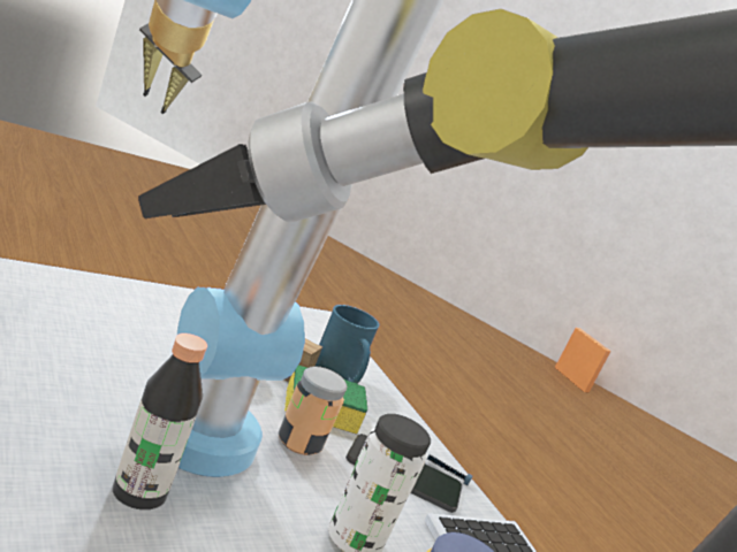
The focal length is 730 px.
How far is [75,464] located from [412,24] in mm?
531

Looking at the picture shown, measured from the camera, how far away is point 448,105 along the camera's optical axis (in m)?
0.468

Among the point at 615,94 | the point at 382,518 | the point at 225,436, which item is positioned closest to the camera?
the point at 615,94

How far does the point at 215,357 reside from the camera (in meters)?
0.727

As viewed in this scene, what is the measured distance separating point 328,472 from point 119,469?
0.267m

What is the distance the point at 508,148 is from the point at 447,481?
0.607 m

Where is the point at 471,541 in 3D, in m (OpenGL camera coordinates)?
(0.094, -0.243, -0.666)

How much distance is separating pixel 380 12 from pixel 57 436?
53.0cm

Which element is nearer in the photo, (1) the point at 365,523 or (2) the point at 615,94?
(2) the point at 615,94

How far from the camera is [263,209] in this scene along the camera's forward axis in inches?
28.21

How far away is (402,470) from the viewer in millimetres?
716

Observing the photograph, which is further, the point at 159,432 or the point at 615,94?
the point at 159,432

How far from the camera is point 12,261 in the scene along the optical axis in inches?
42.20

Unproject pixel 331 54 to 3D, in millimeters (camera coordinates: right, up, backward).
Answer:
(-34, 200, -656)

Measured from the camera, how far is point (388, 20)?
0.620 metres

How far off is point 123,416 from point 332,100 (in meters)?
0.437

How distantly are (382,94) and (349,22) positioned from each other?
69 mm

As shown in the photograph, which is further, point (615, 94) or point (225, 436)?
point (225, 436)

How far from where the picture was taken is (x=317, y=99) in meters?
0.663

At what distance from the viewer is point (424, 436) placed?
0.737 meters

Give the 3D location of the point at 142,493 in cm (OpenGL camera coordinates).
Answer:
(-21.6, -20.8, -69.3)

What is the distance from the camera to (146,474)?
2.250 feet

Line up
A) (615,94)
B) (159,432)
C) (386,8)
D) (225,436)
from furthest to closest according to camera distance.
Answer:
(225,436) → (159,432) → (386,8) → (615,94)
